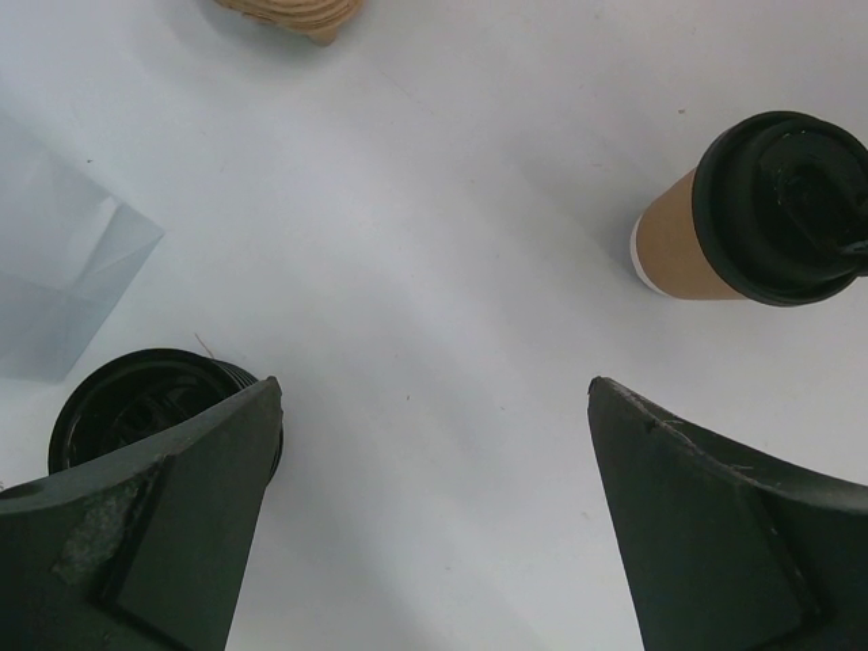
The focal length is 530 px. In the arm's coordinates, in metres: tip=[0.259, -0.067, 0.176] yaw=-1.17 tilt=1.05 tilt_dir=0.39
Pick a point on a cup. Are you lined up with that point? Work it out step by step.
Cup: at (764, 224)
Spot straight below the gripper: (435, 408)
Offset right in the image ≈ 0.144 m
Offset up in the image ≈ 0.075 m
Image right, in the arm's axes = (cos(yaw), sin(yaw)) = (cos(-1.17), sin(-1.17)) = (0.390, -0.921)
Image up, in the arm's axes = (-sin(yaw), cos(yaw)) = (0.921, 0.390)
Move = offset right · image right + offset up · image up = 0.144 · (0.390, -0.921) + 0.075 · (0.921, 0.390) = (0.125, -0.103) m
Target = tip + move = (0.259, -0.067) + (0.125, -0.103) = (0.384, -0.170) m
Distance to move = √(0.125² + (-0.103)²) = 0.162 m
Lined up (within 0.02 m)? 0.162 ≥ 0.02, so no
